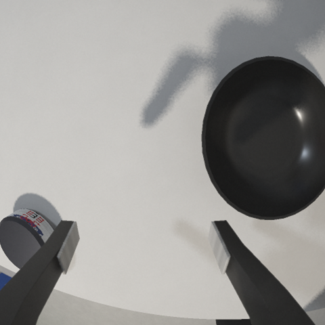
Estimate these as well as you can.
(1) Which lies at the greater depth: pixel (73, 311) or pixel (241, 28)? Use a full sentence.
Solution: From the camera's viewpoint, the farther of pixel (73, 311) and pixel (241, 28) is pixel (73, 311).
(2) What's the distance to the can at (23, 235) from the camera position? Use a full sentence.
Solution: The camera sees the can at (23, 235) at a depth of 0.194m.
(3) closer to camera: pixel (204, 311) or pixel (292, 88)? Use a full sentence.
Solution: When pixel (204, 311) and pixel (292, 88) are compared by distance to the camera, the closer is pixel (292, 88).
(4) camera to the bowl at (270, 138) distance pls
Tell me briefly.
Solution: Measured from the camera, the bowl at (270, 138) is 0.189m away.
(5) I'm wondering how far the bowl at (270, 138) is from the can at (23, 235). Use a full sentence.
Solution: Taking depth into account, the can at (23, 235) and the bowl at (270, 138) are 0.286m apart.
